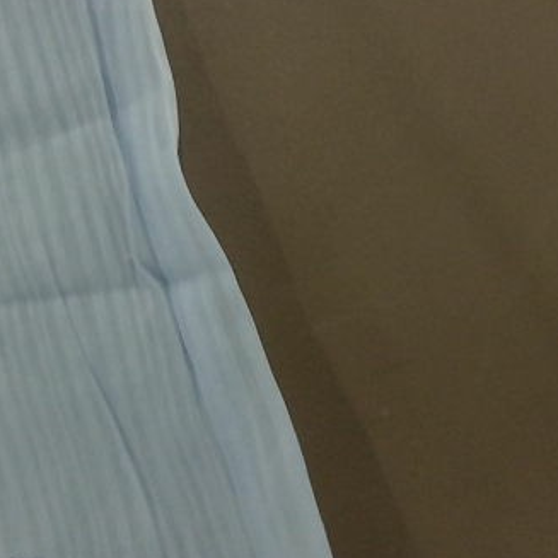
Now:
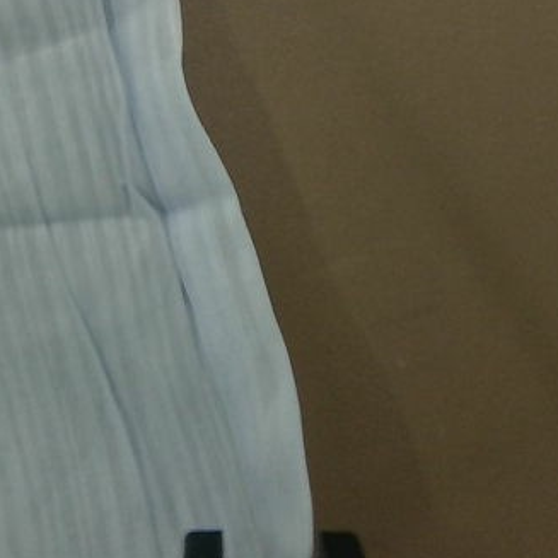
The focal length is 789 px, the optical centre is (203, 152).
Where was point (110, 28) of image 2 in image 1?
[112, 116]
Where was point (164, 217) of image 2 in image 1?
[167, 288]
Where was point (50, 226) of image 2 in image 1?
[65, 299]
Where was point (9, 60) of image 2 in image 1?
[25, 150]
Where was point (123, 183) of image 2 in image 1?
[129, 258]
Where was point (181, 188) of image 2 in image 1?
[182, 262]
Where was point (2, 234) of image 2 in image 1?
[24, 308]
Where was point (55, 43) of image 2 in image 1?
[65, 133]
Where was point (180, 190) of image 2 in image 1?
[180, 264]
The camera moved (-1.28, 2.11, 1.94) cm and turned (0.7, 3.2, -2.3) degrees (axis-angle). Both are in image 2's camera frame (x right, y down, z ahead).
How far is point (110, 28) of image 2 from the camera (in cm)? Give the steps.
Same point in image 1: (112, 116)
Lens distortion: small
Corrected for the turn = (112, 116) rotated by (-0.7, -3.2, 2.3) degrees = (68, 121)
Parallax in y = 121 - 28 = 93 px
Pixels from centre = 121 - 152 = -31 px
Depth = (focal length * move down - pixels from centre * move ahead) / parallax = (789 * 2.11 - (-31) * 1.94) / 93 = (1664.79 - (-60.14)) / 93 = 1724.93 / 93 = 18.5 cm
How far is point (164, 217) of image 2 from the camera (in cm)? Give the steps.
Same point in image 1: (167, 288)
Lens distortion: small
Corrected for the turn = (167, 288) rotated by (-0.7, -3.2, 2.3) degrees = (117, 296)
Parallax in y = 296 - 217 = 79 px
Pixels from centre = 296 - 152 = 144 px
Depth = (focal length * move down - pixels from centre * move ahead) / parallax = (789 * 2.11 - 144 * 1.94) / 79 = (1664.79 - 279.36) / 79 = 1385.43 / 79 = 17.5 cm
